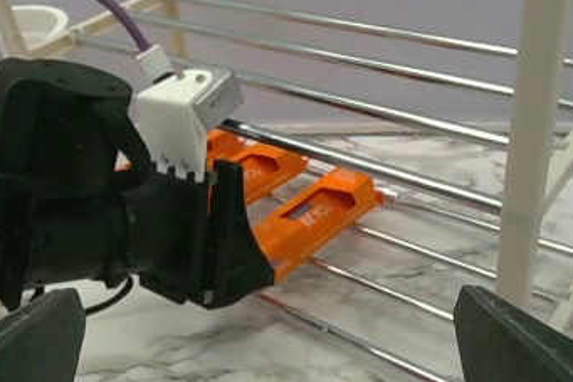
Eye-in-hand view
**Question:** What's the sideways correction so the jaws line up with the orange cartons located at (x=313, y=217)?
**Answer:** 1.0 in to the right

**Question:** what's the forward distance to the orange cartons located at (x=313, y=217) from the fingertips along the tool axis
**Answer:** 11.0 in

